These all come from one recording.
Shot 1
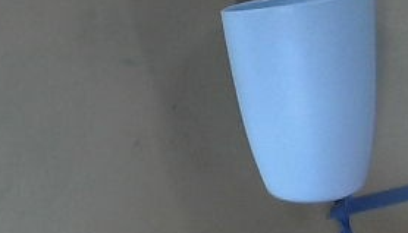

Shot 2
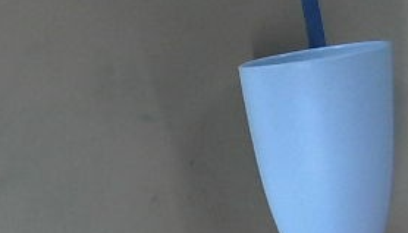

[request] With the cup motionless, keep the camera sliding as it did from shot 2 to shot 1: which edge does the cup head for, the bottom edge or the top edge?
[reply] the top edge
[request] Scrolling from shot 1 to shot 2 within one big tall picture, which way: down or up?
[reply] up
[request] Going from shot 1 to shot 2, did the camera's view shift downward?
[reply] no
